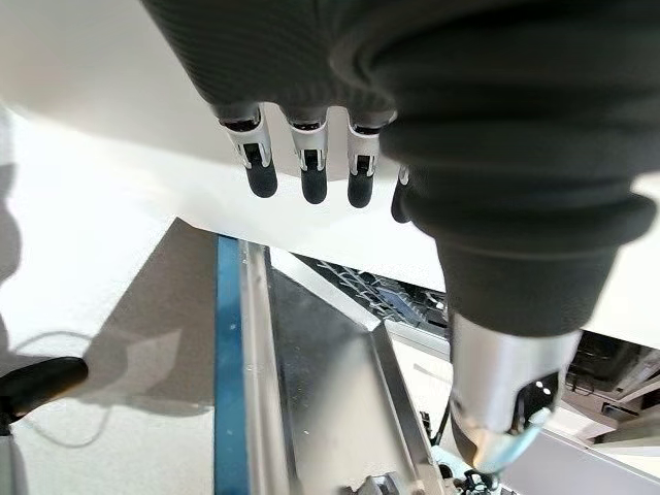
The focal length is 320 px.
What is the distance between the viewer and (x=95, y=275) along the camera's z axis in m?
0.552

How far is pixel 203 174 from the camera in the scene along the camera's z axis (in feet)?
0.888

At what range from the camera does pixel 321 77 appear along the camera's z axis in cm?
7.3

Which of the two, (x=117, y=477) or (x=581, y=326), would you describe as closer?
(x=581, y=326)

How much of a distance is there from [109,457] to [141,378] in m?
0.158

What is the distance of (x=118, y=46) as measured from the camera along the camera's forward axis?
6.28 inches

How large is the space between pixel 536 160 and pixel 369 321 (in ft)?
2.496

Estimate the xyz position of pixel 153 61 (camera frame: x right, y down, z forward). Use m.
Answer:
(-0.090, -0.100, 0.158)

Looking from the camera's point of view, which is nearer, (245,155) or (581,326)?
(581,326)

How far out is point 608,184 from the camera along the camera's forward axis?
5.1 centimetres

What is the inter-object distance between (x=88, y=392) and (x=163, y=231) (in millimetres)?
315

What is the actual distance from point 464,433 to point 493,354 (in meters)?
0.038

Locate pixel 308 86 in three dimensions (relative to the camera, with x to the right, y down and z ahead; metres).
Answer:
(-0.007, -0.042, 0.076)

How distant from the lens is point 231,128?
0.126 meters

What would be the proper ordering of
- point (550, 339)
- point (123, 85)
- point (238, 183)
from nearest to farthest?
point (550, 339), point (123, 85), point (238, 183)

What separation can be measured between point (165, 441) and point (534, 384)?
0.820 metres

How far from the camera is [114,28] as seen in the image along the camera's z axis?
0.149 metres

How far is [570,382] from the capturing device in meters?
0.563

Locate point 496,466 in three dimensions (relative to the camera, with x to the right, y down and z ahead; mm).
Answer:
(49, 62, 100)

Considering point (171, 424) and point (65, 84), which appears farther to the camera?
point (171, 424)

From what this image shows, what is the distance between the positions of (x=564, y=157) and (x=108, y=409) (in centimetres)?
77.6

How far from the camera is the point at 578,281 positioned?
61 mm

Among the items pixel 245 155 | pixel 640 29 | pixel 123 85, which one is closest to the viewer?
pixel 640 29
